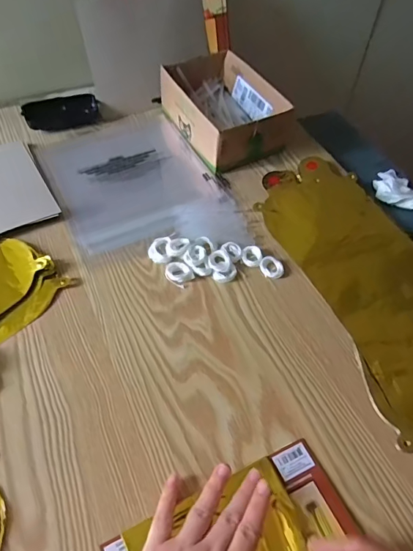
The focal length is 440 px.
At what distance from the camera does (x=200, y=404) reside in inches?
16.57

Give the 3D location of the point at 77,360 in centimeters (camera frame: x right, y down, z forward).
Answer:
(-13.1, 8.6, 44.6)

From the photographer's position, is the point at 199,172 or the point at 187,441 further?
the point at 199,172

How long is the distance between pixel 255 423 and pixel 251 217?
272 millimetres

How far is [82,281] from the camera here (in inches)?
19.83

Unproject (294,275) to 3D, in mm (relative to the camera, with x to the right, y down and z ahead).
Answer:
(104, 0, 519)

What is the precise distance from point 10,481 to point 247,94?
603mm

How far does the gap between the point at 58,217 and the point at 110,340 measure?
0.645ft

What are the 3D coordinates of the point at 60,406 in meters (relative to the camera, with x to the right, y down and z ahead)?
(-0.139, 0.125, 0.417)

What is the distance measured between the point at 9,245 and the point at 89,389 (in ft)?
0.706

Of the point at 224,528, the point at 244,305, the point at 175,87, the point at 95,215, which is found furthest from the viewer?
the point at 175,87

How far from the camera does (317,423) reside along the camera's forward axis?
0.413m

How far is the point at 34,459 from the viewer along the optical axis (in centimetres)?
38.7

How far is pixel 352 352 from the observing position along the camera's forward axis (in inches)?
18.04

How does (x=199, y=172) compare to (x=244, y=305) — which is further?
(x=199, y=172)

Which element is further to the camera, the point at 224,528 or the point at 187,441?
the point at 187,441

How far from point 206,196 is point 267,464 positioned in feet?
1.143

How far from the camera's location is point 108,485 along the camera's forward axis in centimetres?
37.6

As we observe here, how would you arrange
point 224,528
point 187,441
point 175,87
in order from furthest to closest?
point 175,87
point 187,441
point 224,528

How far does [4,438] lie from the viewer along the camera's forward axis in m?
0.396

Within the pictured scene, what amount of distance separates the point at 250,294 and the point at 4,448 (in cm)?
29.0

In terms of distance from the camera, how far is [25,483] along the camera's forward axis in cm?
37.4

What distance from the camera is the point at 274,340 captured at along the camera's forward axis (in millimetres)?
467
